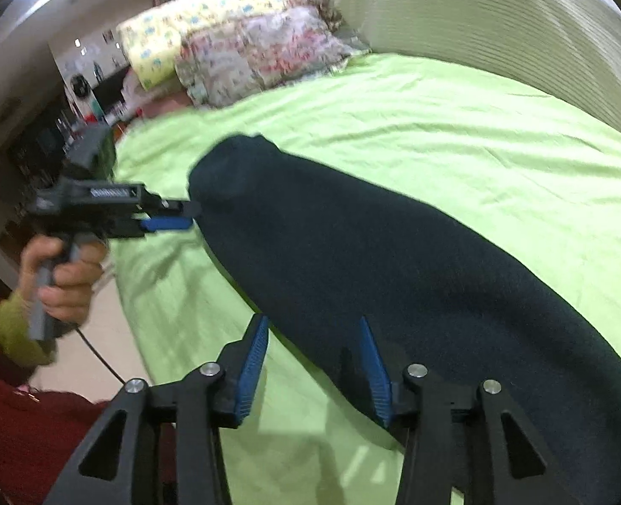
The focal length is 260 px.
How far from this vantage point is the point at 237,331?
20.2 cm

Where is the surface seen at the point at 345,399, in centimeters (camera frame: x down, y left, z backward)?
(9.8, -2.3, -15.3)

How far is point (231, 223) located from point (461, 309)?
21.8cm

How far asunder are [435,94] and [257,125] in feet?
1.064

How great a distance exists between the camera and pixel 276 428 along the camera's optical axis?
15.0cm

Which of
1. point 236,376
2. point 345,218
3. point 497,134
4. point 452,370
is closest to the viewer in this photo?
point 236,376

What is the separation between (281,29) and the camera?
0.476 m

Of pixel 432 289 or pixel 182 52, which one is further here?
pixel 182 52

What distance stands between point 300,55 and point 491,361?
686 mm

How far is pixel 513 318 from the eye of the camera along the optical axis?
0.432 ft

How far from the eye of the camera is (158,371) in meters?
0.201

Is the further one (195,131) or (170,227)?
(195,131)

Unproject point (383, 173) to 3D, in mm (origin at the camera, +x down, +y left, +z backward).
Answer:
(-89, -83, -279)

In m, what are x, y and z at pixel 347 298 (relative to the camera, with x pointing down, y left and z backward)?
(0.032, -0.026, -0.182)

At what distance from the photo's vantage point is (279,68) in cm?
52.6

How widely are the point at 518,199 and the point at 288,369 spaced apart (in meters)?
0.278

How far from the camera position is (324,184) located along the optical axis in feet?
0.772

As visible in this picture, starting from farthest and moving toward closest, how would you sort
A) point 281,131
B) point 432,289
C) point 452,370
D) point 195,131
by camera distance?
1. point 195,131
2. point 281,131
3. point 432,289
4. point 452,370

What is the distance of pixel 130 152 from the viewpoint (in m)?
0.487

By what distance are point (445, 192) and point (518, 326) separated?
0.526 ft

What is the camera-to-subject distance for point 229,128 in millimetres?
461

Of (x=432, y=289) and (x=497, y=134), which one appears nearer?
(x=432, y=289)

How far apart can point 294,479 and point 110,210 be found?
25.6 cm
